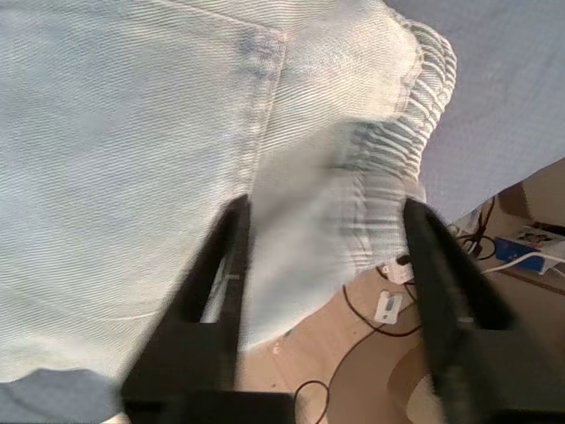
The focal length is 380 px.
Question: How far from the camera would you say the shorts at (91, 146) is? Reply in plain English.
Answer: Estimated at 16.6 centimeters.

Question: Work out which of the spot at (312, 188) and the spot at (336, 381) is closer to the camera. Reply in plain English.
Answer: The spot at (312, 188).

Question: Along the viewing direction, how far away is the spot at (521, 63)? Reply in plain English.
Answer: Looks like 30.2 centimeters.

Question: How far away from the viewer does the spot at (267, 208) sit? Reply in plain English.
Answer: 19.3 centimeters from the camera.

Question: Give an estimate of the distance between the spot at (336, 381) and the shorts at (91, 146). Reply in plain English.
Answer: Close to 87.1 centimeters.

